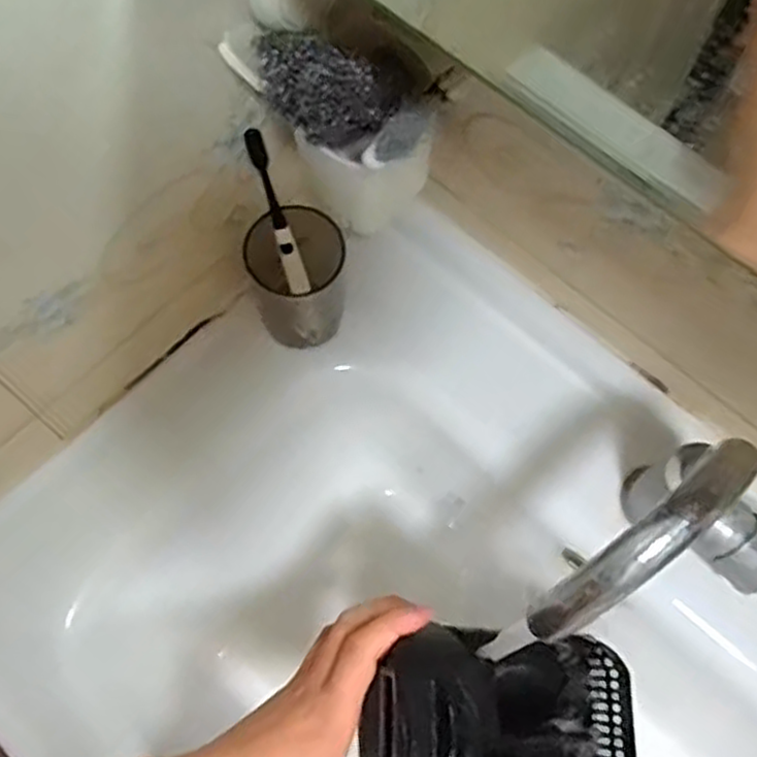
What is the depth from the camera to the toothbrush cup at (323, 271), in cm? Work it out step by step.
Edge pixels: (294, 204), (294, 348)
True size across the view: about 10.7 cm
Size in the image = 348 - 204 = 144 px
Focal length: about 780 px
Distance from the camera = focal length * true size / size in the image = 780 * 10.7 / 144 = 58.0 cm
